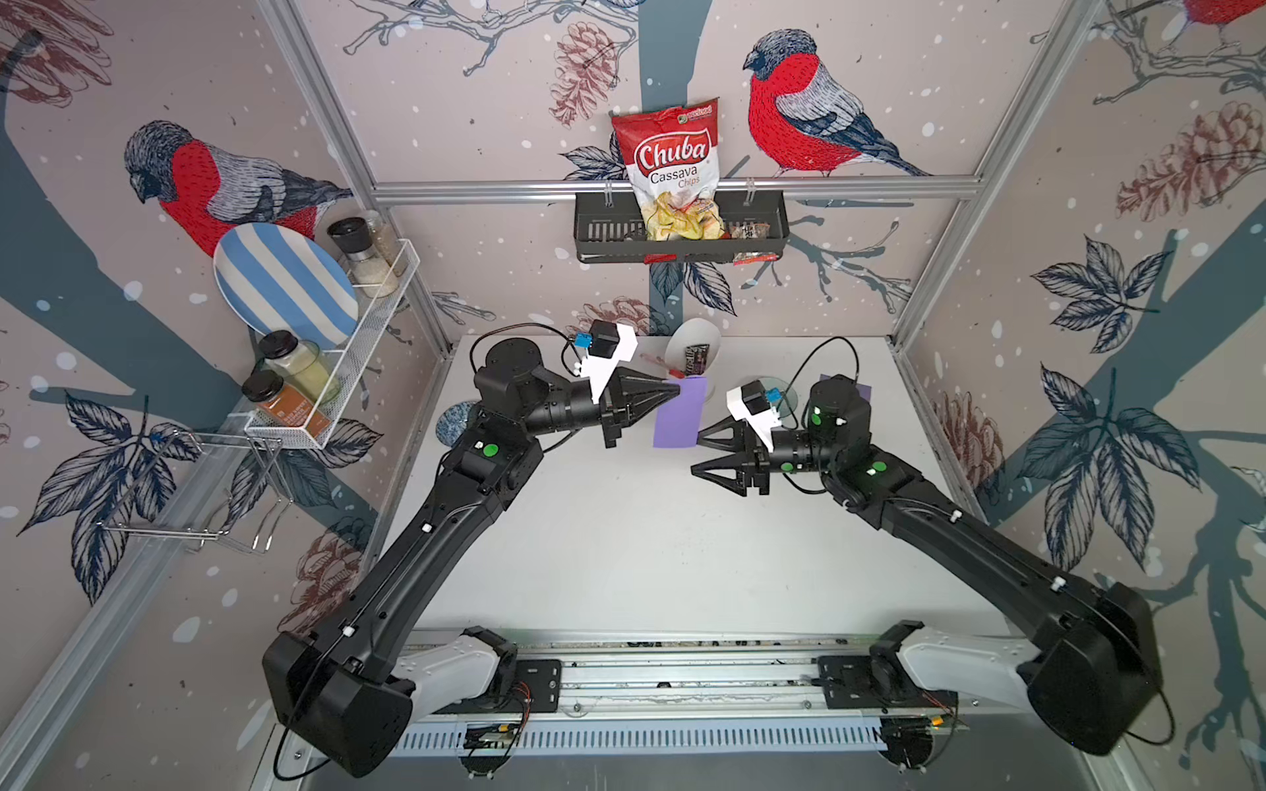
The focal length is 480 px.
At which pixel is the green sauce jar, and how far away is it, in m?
(301, 364), 0.658 m
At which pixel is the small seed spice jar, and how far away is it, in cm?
(384, 236), 86.1 cm
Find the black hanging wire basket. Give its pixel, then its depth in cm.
(608, 226), 96.1 cm
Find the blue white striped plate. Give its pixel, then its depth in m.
(299, 290), 0.743 m
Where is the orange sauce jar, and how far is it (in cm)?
(290, 406), 63.0 cm
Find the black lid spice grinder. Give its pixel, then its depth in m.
(351, 236), 0.796 m
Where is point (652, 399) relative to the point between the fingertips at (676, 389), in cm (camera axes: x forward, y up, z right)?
0.2, -1.2, -3.0
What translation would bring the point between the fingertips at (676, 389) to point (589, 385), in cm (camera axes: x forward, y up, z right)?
-3.0, 0.6, -10.4
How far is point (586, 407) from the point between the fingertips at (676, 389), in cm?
11.6
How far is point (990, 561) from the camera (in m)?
0.468
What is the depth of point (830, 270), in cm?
115.6
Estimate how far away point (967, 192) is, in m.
0.948
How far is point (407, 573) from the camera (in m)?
0.430
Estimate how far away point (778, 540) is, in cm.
90.7
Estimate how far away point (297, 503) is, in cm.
78.5
